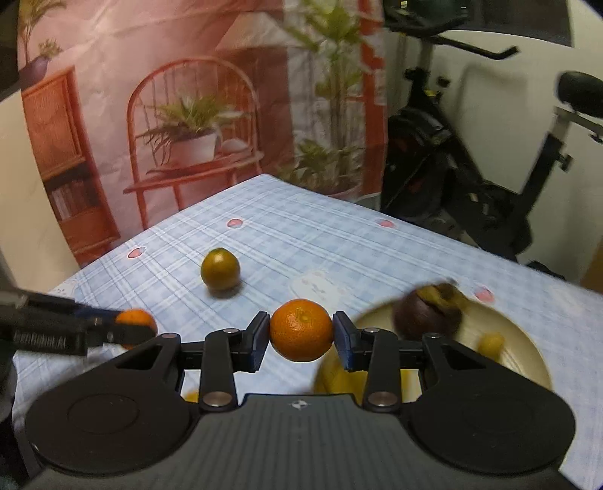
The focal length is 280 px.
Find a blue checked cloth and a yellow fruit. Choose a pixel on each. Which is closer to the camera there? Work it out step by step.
Blue checked cloth: pixel (294, 232), depth ≈ 38.3 cm
Yellow fruit: pixel (221, 269), depth ≈ 27.3 cm
Comparison: 27.3 < 38.3
Closer: yellow fruit
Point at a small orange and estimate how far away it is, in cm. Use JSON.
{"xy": [300, 325], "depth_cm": 12.5}
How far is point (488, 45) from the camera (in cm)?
69.5
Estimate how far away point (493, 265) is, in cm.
29.6
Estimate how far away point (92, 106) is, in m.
0.548
